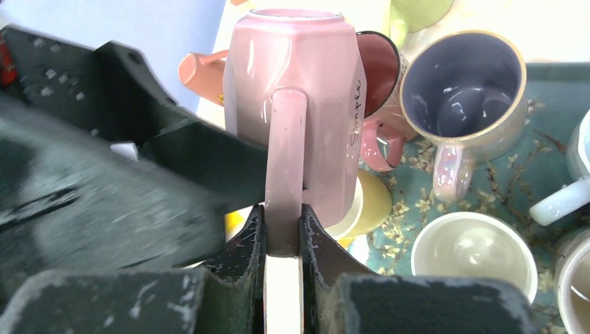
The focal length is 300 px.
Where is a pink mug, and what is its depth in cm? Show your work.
Pixel: (387, 128)
Endpoints: (385, 35), (390, 169)
Size in pixels = √((390 - 385)² + (169 - 35)²) = 134 px
Real size ≈ 11.9 cm
Distance from the camera = focal length × real size / size in pixels = 300 × 11.9 / 134 = 26.6 cm
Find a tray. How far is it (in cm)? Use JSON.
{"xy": [519, 177], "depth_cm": 28.9}
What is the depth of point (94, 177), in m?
0.06
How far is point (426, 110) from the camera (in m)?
0.29
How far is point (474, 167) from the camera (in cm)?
31.2
